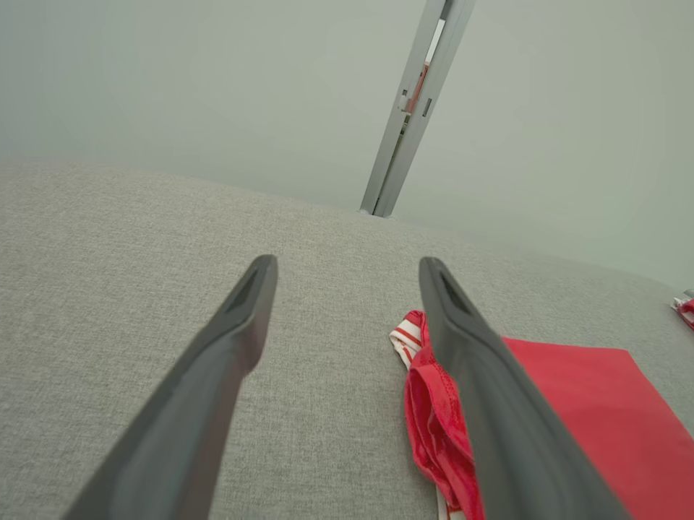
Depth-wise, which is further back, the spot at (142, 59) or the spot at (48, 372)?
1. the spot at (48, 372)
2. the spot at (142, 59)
2

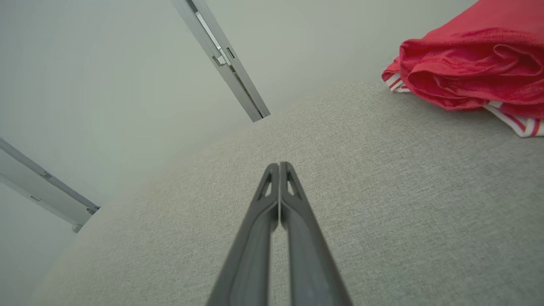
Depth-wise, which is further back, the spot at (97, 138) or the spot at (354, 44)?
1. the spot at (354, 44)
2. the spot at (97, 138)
2

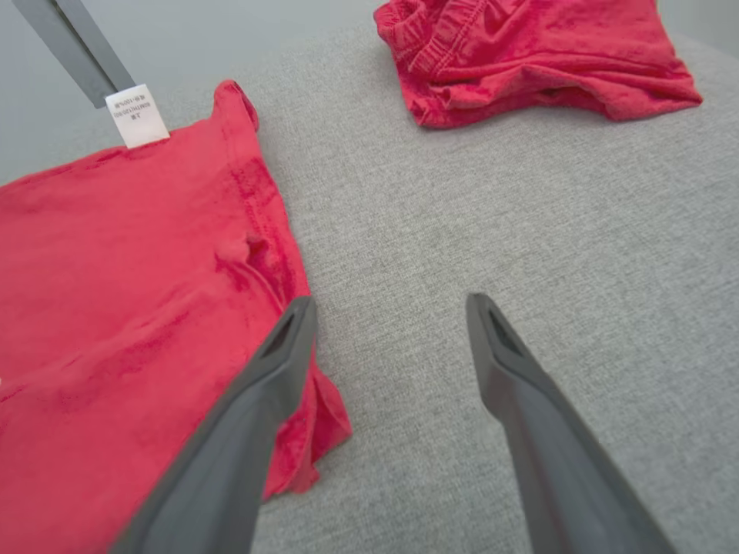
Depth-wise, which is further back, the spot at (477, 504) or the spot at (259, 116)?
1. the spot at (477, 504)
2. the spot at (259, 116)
2

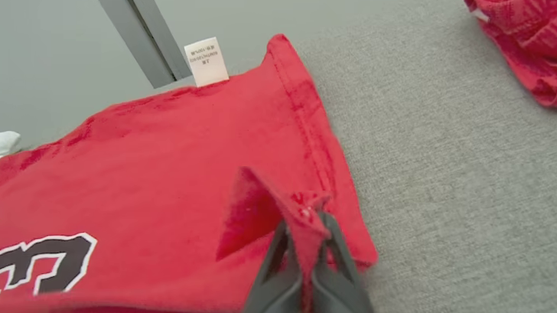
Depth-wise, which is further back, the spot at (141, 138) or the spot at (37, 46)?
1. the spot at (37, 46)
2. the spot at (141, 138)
1

